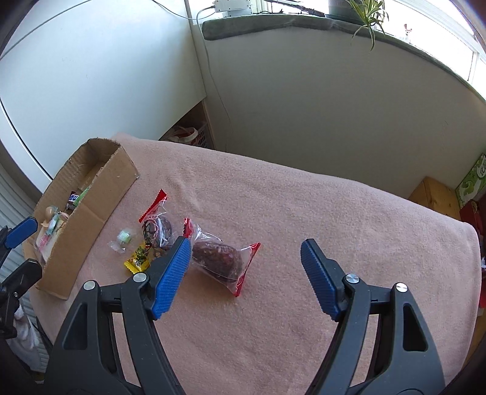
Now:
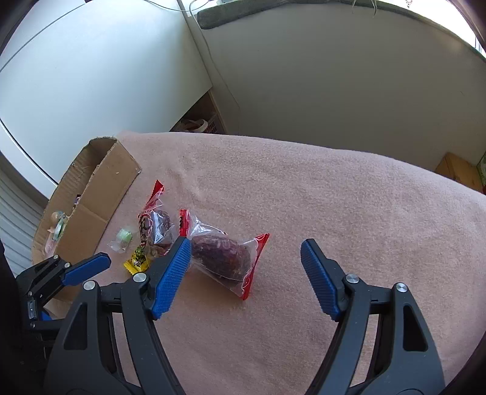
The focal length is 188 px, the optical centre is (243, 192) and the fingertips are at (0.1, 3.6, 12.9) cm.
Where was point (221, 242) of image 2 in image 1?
[221, 247]
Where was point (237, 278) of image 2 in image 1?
[233, 278]
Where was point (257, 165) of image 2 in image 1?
[249, 184]
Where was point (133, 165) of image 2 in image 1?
[133, 170]
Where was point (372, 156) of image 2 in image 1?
[349, 183]
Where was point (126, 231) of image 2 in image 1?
[126, 233]
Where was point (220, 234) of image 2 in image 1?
[218, 241]
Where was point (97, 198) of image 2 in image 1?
[98, 199]
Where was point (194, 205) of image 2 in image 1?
[192, 214]
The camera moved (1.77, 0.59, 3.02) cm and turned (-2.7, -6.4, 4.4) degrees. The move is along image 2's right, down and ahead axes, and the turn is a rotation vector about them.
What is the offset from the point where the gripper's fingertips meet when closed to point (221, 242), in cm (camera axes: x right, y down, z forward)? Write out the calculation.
Match in image 1: (221, 247)
Lens distortion: small
With the camera's turn undone = (221, 247) rotated by (2.7, 6.4, -4.4) degrees = (246, 238)
Shift in x = 246 - 221 = 25 px
Pixels from centre = 246 - 243 = 3 px
Depth = (focal length · move right - pixels from centre · move ahead) / shift = (188 · 1.77 - 3 · 3.02) / 25 = (332.76 - 9.06) / 25 = 323.7 / 25 = 12.9 cm
Right of the camera = (x - centre x) · depth / focal length = (221 - 243) · 12.9 / 188 = -1.5 cm
Down from the camera = (y - centre y) · depth / focal length = (242 - 192) · 12.9 / 188 = 3.4 cm
Offset = (right, down, depth) - fingertips = (-1.5, 3.4, 12.9) - (0.1, 3.6, 12.9) = (-1.6, -0.2, 0.0) cm
Is that point where the fingertips would close? yes
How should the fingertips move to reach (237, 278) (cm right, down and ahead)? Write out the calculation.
Match in image 1: (233, 278)
Lens distortion: small
With the camera's turn undone = (233, 278) rotated by (2.7, 6.4, -4.4) degrees = (260, 267)
Shift in x = 260 - 237 = 23 px
Pixels from centre = 260 - 243 = 17 px
Depth = (focal length · move right - pixels from centre · move ahead) / shift = (188 · 1.77 - 17 · 3.02) / 23 = (332.76 - 51.34) / 23 = 281.42 / 23 = 12.2 cm
Right of the camera ≈ -0.4 cm
Down from the camera ≈ 6.1 cm
Offset = (right, down, depth) - fingertips = (-0.4, 6.1, 12.2) - (0.1, 3.6, 12.9) = (-0.5, 2.5, -0.7) cm
Is that point where the fingertips would close? no
